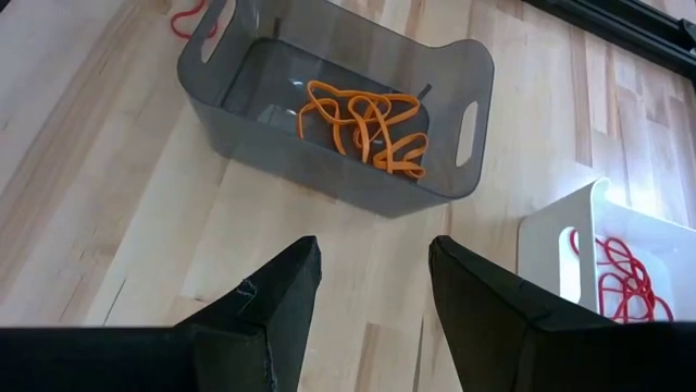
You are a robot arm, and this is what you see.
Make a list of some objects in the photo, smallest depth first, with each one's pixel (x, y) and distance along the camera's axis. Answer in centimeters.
1. white plastic bin: [559, 253], 26.5 cm
2. gray plastic bin: [247, 97], 28.8 cm
3. orange rubber band: [370, 111], 30.3 cm

